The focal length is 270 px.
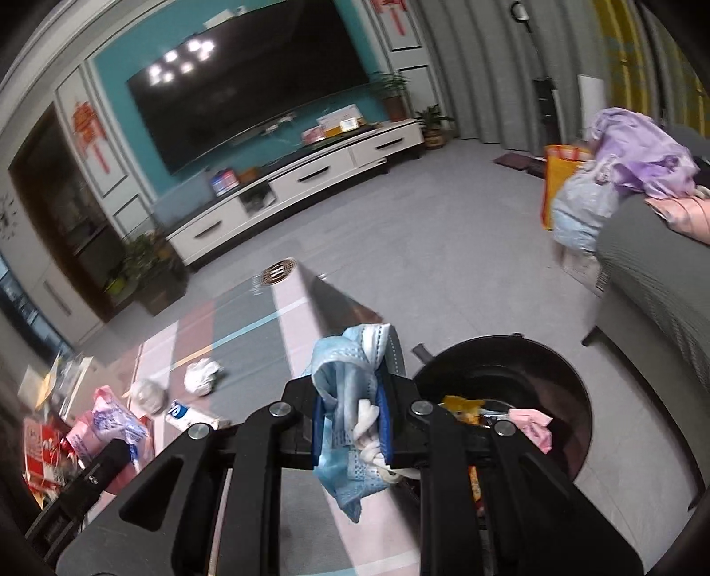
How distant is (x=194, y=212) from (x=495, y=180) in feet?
6.59

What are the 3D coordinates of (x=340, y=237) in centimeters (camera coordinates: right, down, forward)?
(-6.3, -26.8, 145.2)

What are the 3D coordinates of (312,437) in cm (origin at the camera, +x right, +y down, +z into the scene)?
(-1.1, 4.3, 6.9)

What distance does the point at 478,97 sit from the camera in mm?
1650

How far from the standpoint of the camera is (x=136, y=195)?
1565mm

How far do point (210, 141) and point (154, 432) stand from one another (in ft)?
6.30

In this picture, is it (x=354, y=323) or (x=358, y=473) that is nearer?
(x=358, y=473)

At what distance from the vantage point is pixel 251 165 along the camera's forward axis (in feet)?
5.96

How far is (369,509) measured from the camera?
20.3cm

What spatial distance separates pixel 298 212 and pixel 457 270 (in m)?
1.30

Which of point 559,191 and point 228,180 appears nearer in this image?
point 559,191

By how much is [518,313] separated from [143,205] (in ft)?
8.11

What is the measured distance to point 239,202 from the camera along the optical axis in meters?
1.68

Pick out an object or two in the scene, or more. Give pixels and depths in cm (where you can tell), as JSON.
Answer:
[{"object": "grey sofa", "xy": [657, 284]}, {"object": "blue face mask", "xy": [351, 390], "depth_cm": 8.5}, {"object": "white TV cabinet", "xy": [311, 182], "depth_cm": 178.3}, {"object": "black trash bin", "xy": [555, 377], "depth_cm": 24.8}, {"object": "orange bag", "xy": [559, 173], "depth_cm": 74.3}]

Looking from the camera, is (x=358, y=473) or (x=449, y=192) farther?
(x=449, y=192)

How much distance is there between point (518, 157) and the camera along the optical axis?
1.53m

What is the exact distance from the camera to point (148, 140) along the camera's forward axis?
1.39 m

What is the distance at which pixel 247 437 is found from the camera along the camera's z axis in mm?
61
